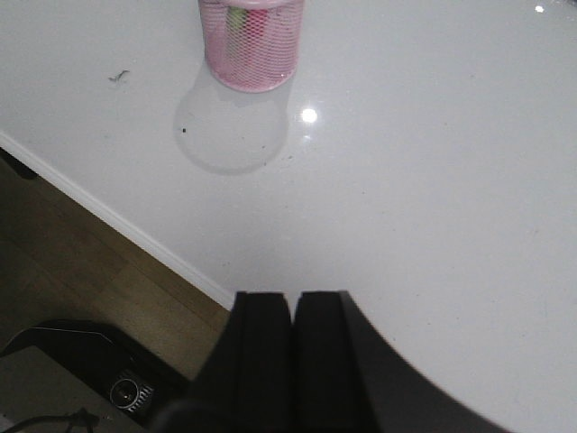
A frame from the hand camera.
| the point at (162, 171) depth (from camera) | 0.349 meters |
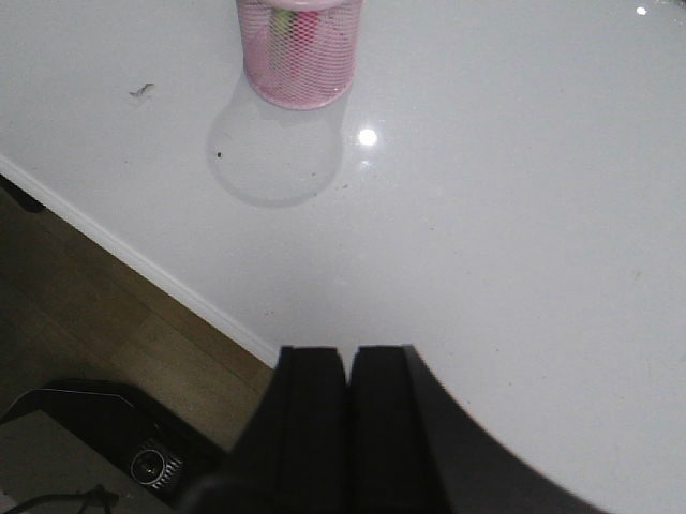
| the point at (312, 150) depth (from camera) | 0.369 meters |
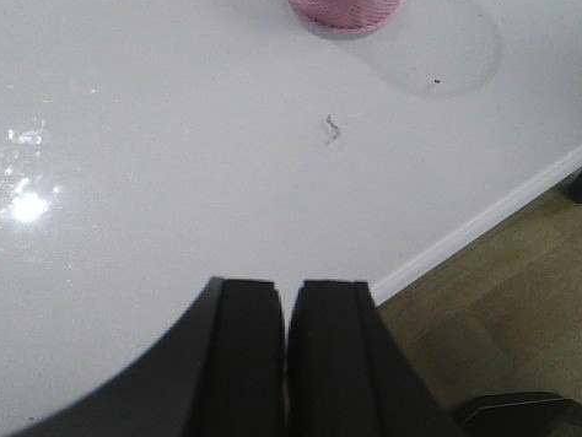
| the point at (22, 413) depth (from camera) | 0.299 meters |
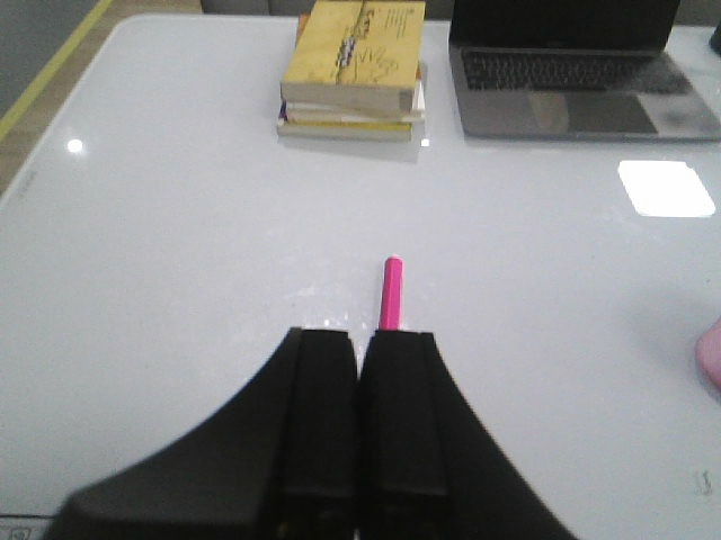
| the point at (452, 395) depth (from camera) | 0.092 meters |
